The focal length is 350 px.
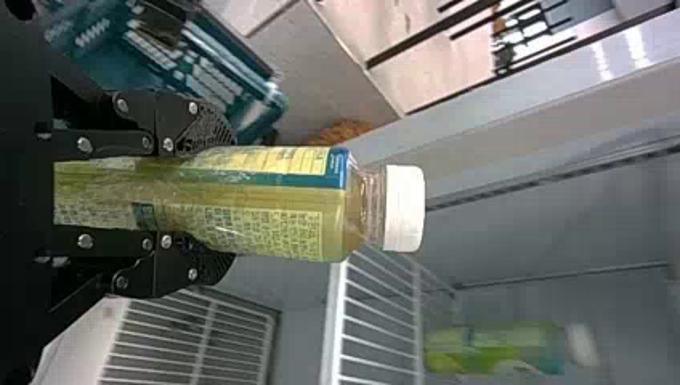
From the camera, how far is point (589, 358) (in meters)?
0.34

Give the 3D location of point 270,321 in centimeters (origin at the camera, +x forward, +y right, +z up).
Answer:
(82.5, -17.9, -31.1)

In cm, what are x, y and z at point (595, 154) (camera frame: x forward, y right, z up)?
(27.5, 19.9, 2.9)

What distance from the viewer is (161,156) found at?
136mm

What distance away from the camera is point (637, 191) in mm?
312

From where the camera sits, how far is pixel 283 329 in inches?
31.72

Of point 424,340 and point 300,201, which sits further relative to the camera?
point 424,340

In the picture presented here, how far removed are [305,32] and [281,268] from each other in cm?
72.5

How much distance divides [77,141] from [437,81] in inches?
73.71

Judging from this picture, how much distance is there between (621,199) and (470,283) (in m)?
0.28

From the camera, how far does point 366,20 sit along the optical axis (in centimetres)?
126.1

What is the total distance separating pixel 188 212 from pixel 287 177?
0.145 feet

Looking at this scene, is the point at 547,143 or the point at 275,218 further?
the point at 547,143

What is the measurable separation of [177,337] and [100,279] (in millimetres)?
652

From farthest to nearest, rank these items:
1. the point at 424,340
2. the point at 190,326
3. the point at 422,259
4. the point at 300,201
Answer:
the point at 190,326 > the point at 422,259 > the point at 424,340 > the point at 300,201

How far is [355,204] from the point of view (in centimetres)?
13.6

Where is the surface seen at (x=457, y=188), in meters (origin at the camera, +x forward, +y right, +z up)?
(0.331, 0.107, 0.002)

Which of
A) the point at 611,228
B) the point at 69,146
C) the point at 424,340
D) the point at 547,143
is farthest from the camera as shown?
the point at 424,340

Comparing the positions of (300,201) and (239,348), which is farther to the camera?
(239,348)

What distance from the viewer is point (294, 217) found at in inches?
5.43

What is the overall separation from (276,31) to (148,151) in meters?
0.99

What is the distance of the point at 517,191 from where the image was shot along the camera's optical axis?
32.5 centimetres

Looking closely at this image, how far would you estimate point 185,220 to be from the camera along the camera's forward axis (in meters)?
0.15
